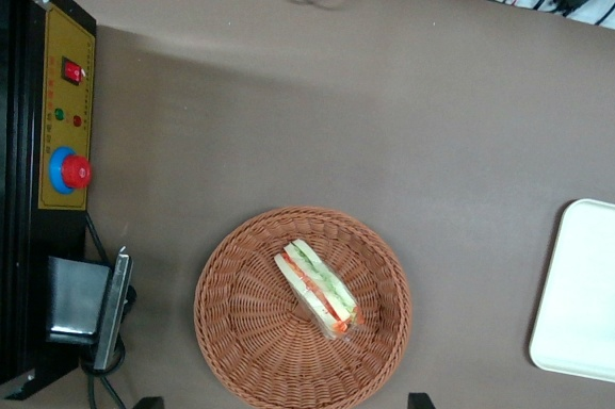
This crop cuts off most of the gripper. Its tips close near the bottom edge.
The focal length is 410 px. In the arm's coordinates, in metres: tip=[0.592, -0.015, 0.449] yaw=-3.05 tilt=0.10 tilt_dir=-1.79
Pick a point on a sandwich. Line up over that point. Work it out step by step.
Sandwich: pixel (317, 291)
Going straight down, the gripper lands at: (323, 284)
Error right in the image: about -0.009 m
Error up in the image: about -0.008 m
Image right, in the arm's axes = (cos(yaw), sin(yaw)) = (cos(-3.05), sin(-3.05)) = (-0.996, -0.091)
Image up, in the arm's axes = (-sin(yaw), cos(yaw)) = (0.091, -0.996)
Move = error right * image right + error up * image up = -0.009 * (-0.996, -0.091) + (-0.008) * (0.091, -0.996) = (0.008, 0.009) m
Goal = tip + move = (0.592, -0.015) + (0.008, 0.009) = (0.600, -0.006) m
Length of the move = sqrt(0.008^2 + 0.009^2) = 0.012 m
Already lined up (within 0.02 m)? 0.012 < 0.02, so yes
